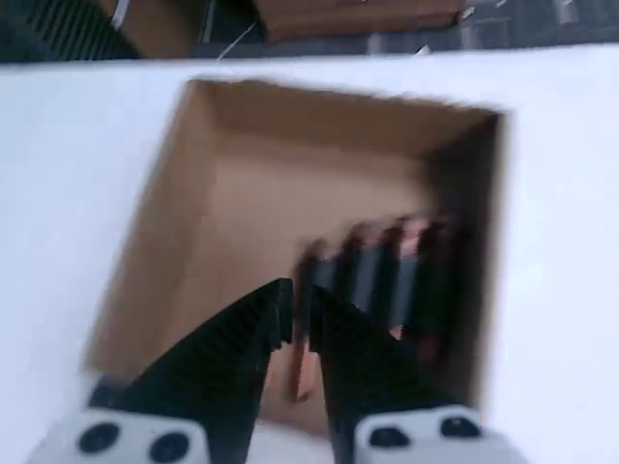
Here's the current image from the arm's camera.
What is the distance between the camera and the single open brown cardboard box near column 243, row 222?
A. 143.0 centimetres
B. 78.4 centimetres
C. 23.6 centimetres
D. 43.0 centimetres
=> C
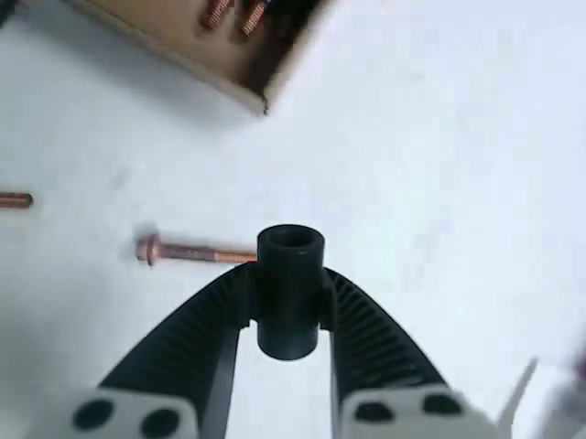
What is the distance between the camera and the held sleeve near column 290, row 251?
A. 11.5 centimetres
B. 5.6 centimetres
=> A
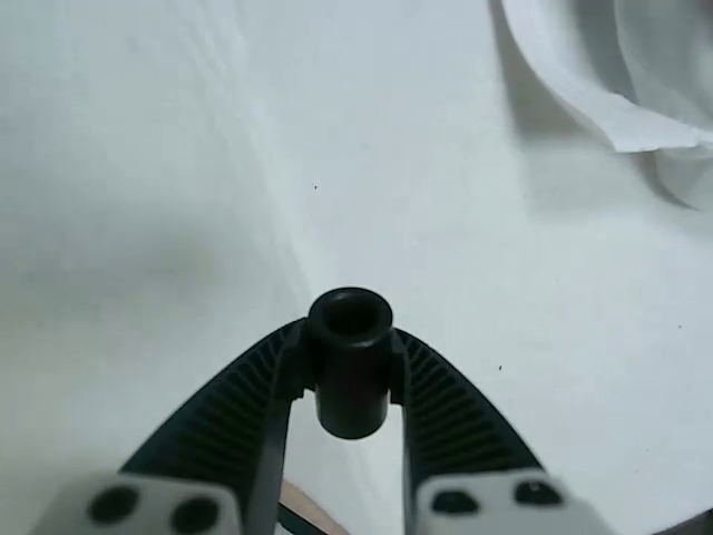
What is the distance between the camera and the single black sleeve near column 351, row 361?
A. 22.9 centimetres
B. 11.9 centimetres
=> B
